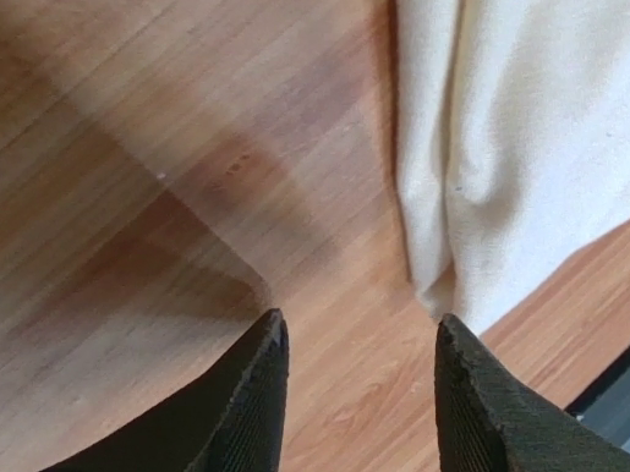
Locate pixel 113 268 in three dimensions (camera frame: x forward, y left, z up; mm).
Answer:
(121, 30, -5)

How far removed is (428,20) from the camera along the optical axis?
0.396 feet

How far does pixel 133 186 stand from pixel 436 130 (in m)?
0.056

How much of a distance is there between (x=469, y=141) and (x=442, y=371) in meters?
0.041

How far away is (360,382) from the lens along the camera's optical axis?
19.9 centimetres

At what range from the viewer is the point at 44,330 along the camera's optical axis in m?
0.120

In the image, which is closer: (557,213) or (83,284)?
(83,284)

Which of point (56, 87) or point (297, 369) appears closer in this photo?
point (56, 87)

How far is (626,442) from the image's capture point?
46.3cm

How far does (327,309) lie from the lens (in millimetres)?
167

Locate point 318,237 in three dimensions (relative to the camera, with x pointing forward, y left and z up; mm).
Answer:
(149, -1, 0)

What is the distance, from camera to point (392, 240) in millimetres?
165

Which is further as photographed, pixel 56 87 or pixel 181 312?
pixel 181 312

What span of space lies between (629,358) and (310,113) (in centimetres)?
30.3

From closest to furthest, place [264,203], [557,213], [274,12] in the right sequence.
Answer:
[274,12] → [264,203] → [557,213]

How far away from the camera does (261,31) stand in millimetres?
109

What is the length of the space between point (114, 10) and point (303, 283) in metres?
0.074

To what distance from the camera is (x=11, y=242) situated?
0.106 metres

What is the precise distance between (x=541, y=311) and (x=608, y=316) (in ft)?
0.213

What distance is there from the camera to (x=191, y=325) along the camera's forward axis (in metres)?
0.142

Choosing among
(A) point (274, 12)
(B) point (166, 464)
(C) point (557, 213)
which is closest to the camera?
(B) point (166, 464)

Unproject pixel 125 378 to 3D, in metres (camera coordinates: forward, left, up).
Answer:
(0.140, 0.033, -0.025)

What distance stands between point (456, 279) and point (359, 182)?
3.7 cm
